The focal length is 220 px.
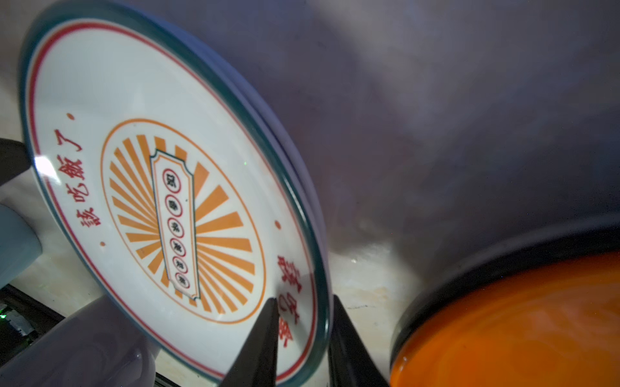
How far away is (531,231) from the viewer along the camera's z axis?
83 mm

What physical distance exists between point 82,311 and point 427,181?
0.911ft

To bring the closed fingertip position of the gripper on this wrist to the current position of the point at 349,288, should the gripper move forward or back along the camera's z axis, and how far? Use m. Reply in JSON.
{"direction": "forward", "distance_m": 0.027}

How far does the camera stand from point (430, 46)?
7.1 centimetres

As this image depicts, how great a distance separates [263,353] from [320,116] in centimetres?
8.0

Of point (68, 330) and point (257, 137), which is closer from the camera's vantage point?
point (257, 137)

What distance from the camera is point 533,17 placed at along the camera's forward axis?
2.44 inches

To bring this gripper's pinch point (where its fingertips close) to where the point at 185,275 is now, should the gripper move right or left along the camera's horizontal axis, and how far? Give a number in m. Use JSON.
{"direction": "left", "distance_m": 0.070}

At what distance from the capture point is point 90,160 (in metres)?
0.124

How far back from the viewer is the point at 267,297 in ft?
0.333

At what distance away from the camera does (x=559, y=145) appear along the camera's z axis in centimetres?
7.1

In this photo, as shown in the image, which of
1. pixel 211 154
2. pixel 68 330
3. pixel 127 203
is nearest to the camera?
pixel 211 154

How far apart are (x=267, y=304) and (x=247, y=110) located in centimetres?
7.0

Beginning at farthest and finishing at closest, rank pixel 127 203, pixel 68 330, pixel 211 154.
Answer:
pixel 68 330, pixel 127 203, pixel 211 154

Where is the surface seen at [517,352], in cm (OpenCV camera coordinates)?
(8.9, 6.5, 9.0)

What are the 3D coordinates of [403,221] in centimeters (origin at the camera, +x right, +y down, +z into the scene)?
(4.5, 1.6, 9.7)

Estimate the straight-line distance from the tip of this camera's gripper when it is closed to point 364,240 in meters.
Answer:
0.042

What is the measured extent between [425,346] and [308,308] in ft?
0.157

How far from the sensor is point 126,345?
7.11 inches

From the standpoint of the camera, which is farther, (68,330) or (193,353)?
(68,330)

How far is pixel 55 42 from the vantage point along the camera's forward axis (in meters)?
0.085

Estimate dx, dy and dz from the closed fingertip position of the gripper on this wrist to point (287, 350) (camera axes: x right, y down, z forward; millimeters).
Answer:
(-6, 20, 4)

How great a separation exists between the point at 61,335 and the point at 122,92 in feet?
0.654

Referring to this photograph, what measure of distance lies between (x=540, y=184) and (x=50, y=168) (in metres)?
0.245

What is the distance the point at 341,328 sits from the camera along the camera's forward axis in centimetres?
7.3

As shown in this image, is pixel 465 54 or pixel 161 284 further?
pixel 161 284

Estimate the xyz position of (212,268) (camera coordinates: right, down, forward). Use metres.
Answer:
(-0.049, 0.042, 0.117)
